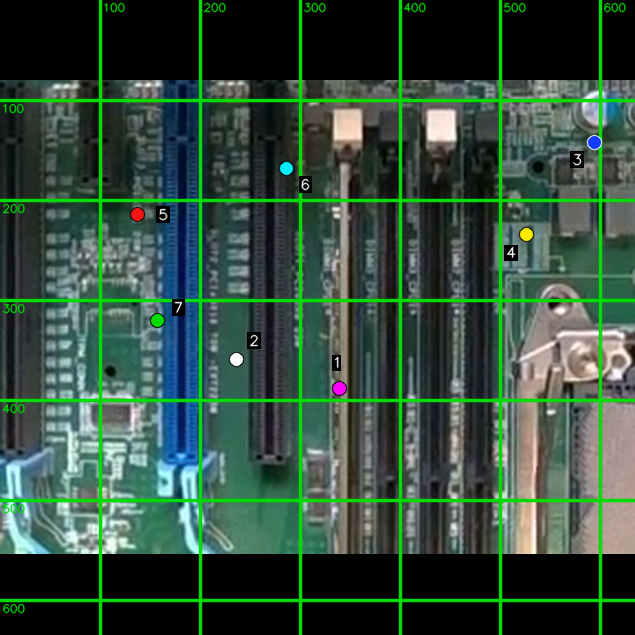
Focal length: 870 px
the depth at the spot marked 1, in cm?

The spot marked 1 sits about 20.8 cm away.

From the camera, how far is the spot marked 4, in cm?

The spot marked 4 sits about 20.6 cm away.

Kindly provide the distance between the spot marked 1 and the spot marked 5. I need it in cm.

6.5 cm

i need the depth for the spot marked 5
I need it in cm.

It's 20.9 cm away.

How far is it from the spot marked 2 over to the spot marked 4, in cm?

About 7.5 cm apart.

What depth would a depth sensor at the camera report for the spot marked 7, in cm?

Its depth is about 21.0 cm.

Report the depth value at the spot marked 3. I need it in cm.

20.5 cm from the camera.

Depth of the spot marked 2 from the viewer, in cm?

21.0 cm.

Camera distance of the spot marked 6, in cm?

20.3 cm or so.

